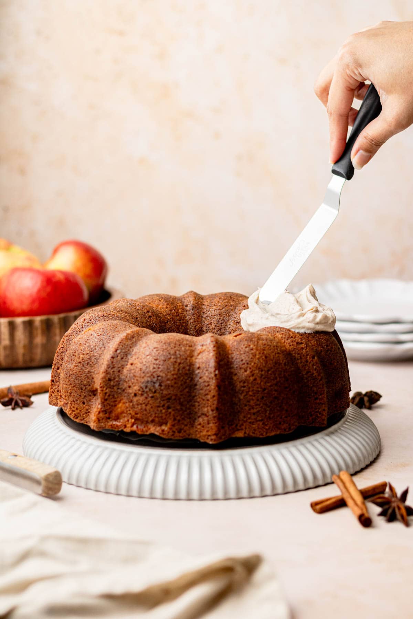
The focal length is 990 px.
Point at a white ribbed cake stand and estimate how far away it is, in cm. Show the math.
Location: (201, 464)
Opposite edges: (25, 454), (377, 454)
Size in pixels = 377 - 25 = 352 px
Actual size: about 26.3 cm
Distance = focal length * actual size / size in pixels = 990 * 26.3 / 352 = 74.0 cm
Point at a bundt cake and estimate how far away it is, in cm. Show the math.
Location: (196, 371)
Opposite edges: (54, 361), (347, 381)
Size in pixels = sqrt((347 - 54)^2 + (381 - 361)^2) = 294 px
Actual size: about 22.5 cm
Distance = focal length * actual size / size in pixels = 990 * 22.5 / 294 = 75.8 cm
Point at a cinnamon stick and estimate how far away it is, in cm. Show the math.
Location: (340, 501)
Opposite edges: (311, 509), (386, 485)
Size in pixels = sqrt((386 - 311)^2 + (509 - 485)^2) = 79 px
Actual size: about 5.6 cm
Distance = focal length * actual size / size in pixels = 990 * 5.6 / 79 = 70.2 cm
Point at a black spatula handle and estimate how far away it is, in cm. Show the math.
Location: (358, 127)
Opposite edges: (340, 175), (376, 89)
Size in pixels = sqrt((376 - 340)^2 + (175 - 89)^2) = 93 px
Actual size: about 8.1 cm
Distance = focal length * actual size / size in pixels = 990 * 8.1 / 93 = 86.2 cm
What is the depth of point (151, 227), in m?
1.501
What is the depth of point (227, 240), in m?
1.479
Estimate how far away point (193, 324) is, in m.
0.899
